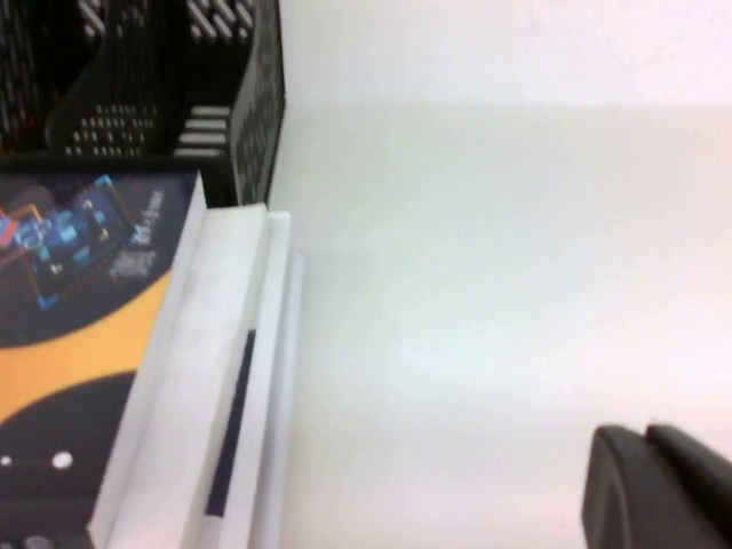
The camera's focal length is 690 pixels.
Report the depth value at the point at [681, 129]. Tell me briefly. 54.3 cm from the camera.
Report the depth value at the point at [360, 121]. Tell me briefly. 54.0 cm from the camera.
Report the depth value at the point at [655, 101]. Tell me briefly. 56.9 cm from the camera.
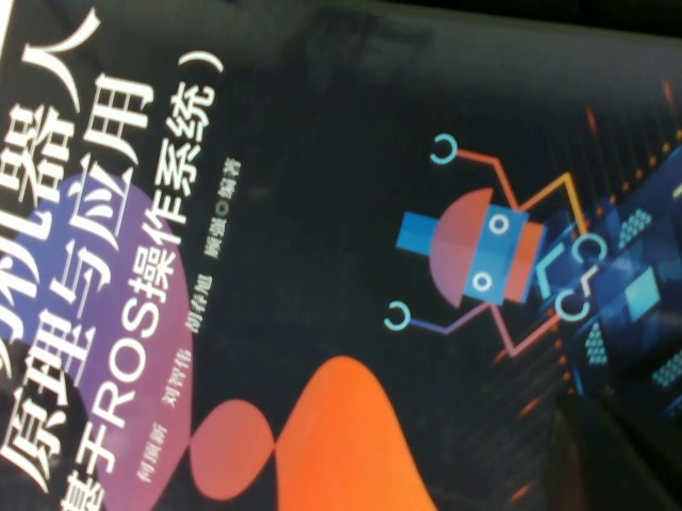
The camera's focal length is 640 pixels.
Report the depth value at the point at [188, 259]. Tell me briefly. 17.2 cm from the camera.
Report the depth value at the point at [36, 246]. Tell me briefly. 19.8 cm from the camera.
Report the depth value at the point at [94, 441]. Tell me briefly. 18.0 cm from the camera.
